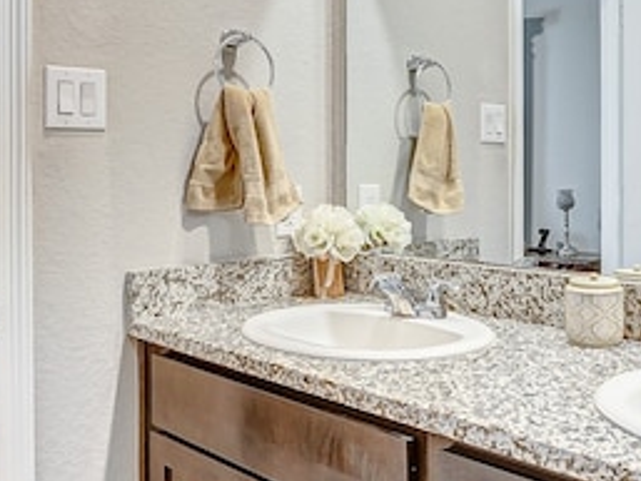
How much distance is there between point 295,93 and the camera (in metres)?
1.89

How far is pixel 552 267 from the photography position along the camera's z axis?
5.14ft

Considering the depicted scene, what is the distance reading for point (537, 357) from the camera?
124 centimetres

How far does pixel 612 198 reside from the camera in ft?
4.85

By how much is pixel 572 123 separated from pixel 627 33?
20 centimetres

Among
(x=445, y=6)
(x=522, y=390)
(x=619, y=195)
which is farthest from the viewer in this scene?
(x=445, y=6)

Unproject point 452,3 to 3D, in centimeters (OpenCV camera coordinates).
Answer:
(30, -53, 177)

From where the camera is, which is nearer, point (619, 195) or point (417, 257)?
point (619, 195)

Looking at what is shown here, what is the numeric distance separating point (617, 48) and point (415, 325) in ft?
2.12

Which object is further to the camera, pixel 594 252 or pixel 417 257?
pixel 417 257

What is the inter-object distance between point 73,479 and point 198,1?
0.98 meters

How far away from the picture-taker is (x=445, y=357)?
123cm

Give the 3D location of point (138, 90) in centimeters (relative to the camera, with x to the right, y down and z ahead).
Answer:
(-36, -30, 161)

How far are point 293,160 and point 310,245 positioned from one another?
0.23m

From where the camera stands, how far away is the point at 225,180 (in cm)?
171

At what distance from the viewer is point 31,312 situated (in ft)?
4.87

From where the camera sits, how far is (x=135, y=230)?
1617mm

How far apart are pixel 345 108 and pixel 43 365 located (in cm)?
89

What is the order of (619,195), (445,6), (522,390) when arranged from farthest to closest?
(445,6), (619,195), (522,390)

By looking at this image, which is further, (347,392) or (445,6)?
(445,6)

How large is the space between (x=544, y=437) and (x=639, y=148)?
0.75m

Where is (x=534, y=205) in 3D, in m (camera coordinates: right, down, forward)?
(0.44, -0.07, 1.62)

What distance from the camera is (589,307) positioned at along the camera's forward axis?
4.31 ft
